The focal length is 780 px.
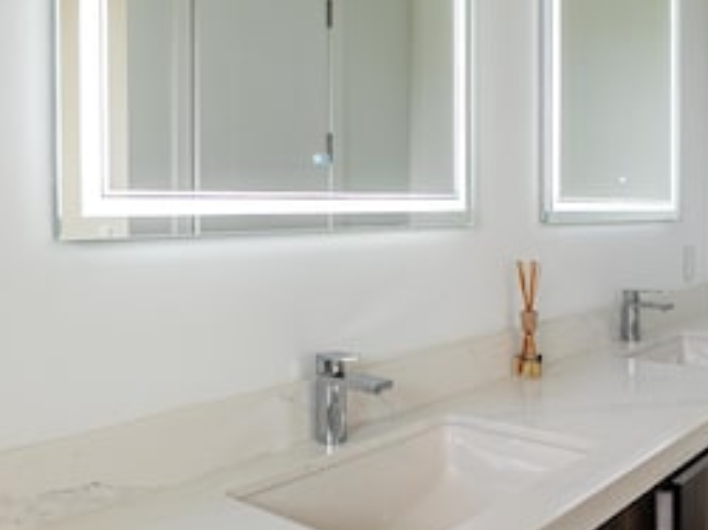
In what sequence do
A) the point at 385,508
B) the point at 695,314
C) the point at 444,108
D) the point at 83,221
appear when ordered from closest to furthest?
the point at 83,221 → the point at 385,508 → the point at 444,108 → the point at 695,314

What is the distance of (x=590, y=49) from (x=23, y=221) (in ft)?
5.09

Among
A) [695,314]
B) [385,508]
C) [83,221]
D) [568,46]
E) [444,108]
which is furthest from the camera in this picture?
[695,314]

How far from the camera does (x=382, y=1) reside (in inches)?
59.2

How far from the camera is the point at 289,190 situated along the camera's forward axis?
136cm

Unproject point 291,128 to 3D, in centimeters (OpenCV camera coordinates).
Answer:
(-10, -24, 137)

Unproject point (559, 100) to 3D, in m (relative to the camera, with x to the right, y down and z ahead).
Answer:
(0.53, -0.43, 1.92)

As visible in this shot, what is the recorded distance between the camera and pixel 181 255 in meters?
1.20

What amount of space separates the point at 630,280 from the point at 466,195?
0.86 m

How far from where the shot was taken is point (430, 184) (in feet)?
5.28

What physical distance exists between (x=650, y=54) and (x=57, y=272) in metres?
1.97

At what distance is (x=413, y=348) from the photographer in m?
1.57

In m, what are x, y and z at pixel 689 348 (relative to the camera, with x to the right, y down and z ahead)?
(1.04, 0.26, 2.32)

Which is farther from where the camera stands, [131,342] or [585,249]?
[585,249]

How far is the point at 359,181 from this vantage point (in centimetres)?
148

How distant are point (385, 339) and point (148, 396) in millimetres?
477

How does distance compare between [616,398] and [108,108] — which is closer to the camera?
[108,108]

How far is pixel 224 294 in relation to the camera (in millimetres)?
1255

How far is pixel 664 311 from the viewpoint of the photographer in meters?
2.40

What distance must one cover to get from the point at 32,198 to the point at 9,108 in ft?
0.37

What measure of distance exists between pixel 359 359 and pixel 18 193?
621mm

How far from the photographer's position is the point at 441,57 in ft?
5.26
